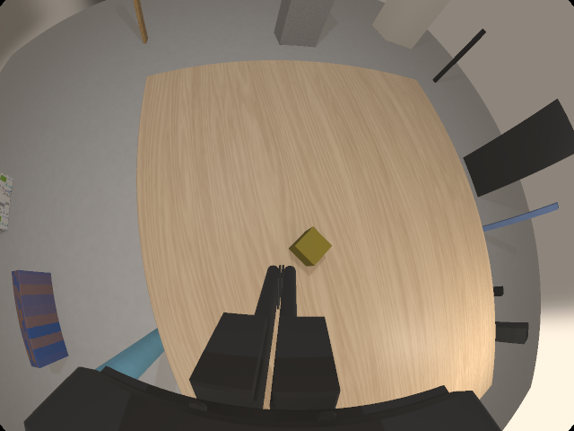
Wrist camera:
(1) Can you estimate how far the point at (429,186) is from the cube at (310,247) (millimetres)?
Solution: Estimated: 448 mm.
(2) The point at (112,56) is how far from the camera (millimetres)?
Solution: Around 1235 mm.
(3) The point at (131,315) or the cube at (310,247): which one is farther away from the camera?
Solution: The point at (131,315), it's more distant.
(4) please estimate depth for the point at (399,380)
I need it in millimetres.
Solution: About 404 mm from the camera.
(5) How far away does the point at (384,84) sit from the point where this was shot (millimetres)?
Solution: Roughly 648 mm from the viewpoint.
